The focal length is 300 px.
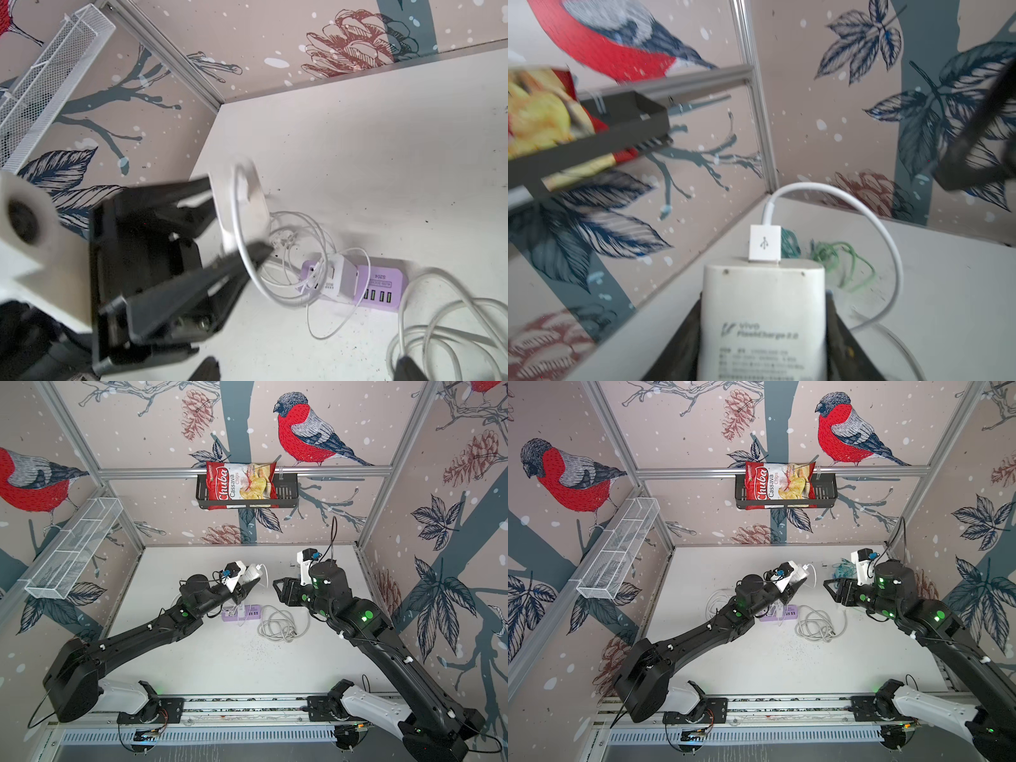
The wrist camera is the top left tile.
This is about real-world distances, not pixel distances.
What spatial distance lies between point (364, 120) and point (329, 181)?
0.434 ft

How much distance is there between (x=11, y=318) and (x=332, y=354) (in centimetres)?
35.6

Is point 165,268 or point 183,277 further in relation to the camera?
point 165,268

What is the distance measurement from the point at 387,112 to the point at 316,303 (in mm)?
345

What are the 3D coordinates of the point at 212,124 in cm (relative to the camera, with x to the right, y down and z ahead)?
(-11.9, -19.4, 99.1)

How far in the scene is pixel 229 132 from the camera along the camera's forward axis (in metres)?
0.841

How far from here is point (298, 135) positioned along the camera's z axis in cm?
66.2

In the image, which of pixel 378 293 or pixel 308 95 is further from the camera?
pixel 308 95

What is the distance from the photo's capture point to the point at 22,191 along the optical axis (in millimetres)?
152

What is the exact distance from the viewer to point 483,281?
0.327m

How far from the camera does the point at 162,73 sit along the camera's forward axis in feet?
2.877

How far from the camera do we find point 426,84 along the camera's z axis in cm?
50.4

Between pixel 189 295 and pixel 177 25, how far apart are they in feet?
2.544

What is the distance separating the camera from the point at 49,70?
0.665 metres

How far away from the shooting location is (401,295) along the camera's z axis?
35.8 centimetres

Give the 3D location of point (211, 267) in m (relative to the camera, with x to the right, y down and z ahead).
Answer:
(-0.021, 0.039, 0.167)

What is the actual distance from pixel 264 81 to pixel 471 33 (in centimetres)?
49.2

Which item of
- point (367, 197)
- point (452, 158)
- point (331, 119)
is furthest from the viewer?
point (331, 119)

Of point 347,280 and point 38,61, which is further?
point 38,61

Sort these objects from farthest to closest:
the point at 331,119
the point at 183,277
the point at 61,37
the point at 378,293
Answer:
the point at 61,37 → the point at 331,119 → the point at 378,293 → the point at 183,277

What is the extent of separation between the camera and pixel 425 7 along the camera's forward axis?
19.42 inches

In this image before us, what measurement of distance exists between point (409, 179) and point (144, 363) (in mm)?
423

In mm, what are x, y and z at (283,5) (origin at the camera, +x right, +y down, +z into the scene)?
(65, -353, 624)
